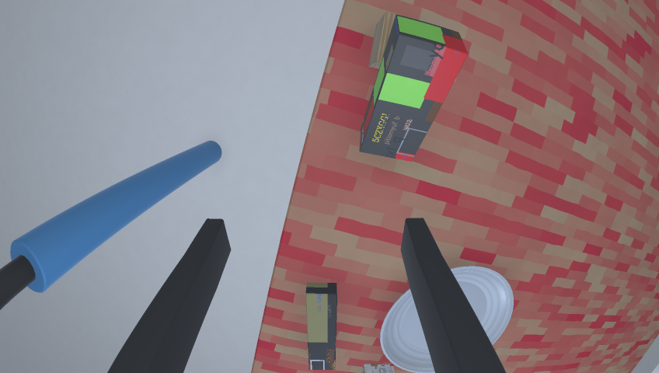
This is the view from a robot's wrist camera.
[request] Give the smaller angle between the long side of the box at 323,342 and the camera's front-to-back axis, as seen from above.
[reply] 2 deg.
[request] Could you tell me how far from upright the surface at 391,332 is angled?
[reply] 63 deg.
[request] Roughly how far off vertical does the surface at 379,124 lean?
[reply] 50 deg.
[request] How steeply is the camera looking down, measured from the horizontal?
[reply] 73 deg.
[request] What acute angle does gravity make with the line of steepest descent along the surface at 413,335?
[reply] 90 deg.
